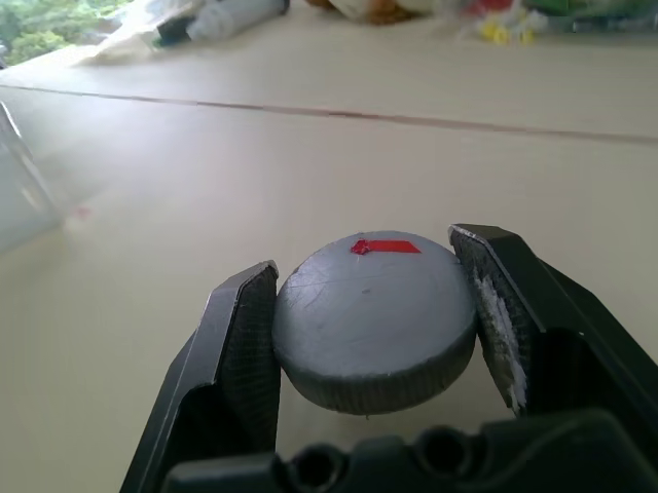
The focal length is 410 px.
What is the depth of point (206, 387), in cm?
6.2
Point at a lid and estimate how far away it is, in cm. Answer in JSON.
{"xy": [372, 319], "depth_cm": 8.2}
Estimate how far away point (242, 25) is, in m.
0.47
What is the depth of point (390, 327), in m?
0.08
